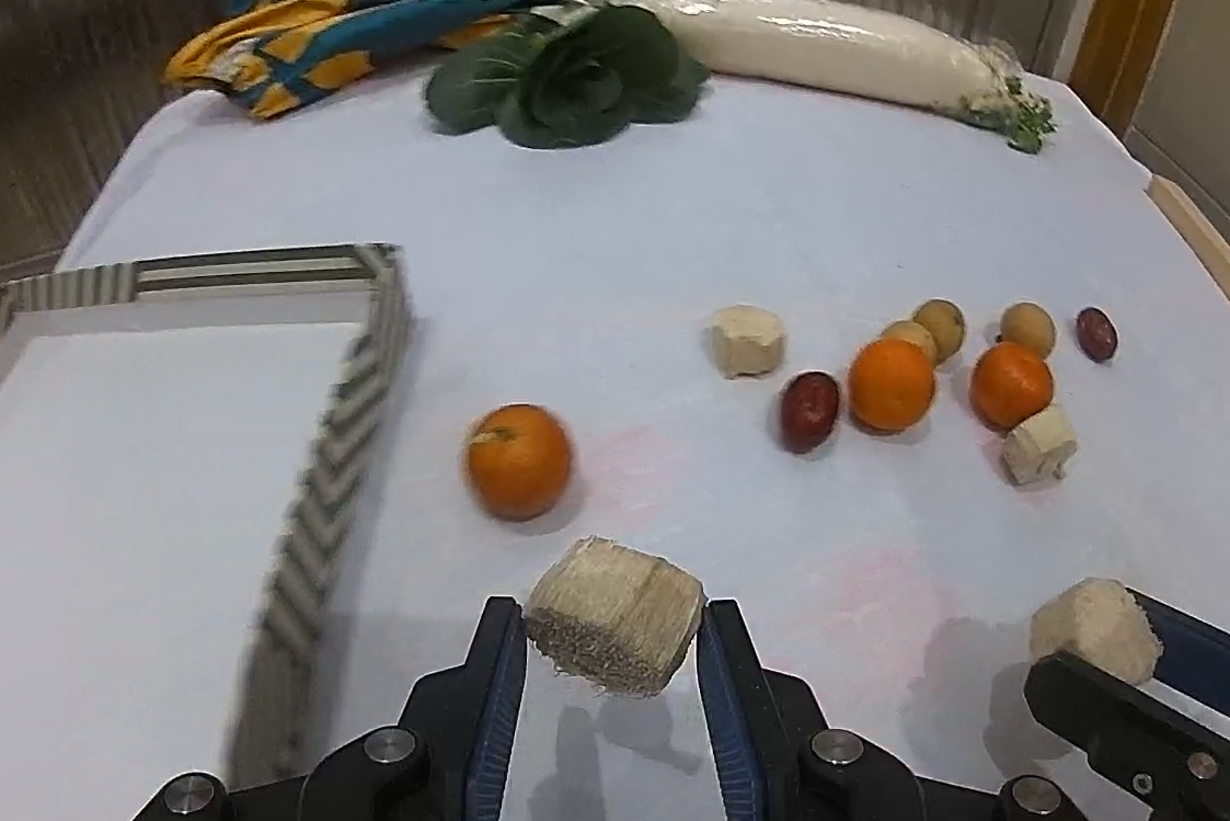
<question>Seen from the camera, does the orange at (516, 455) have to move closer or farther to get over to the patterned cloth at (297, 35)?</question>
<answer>Farther.</answer>
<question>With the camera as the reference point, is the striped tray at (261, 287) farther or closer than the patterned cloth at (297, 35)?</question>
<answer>Closer.</answer>
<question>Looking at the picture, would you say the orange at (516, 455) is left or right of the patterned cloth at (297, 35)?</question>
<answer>Right.</answer>
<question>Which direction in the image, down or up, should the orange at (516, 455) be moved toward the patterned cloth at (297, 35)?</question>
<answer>Up.</answer>
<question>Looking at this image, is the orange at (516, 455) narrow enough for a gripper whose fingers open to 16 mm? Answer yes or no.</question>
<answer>No.</answer>
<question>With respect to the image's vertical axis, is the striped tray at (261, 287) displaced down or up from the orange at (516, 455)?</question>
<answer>Up.</answer>
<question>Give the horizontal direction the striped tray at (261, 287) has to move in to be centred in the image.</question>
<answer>Right.</answer>
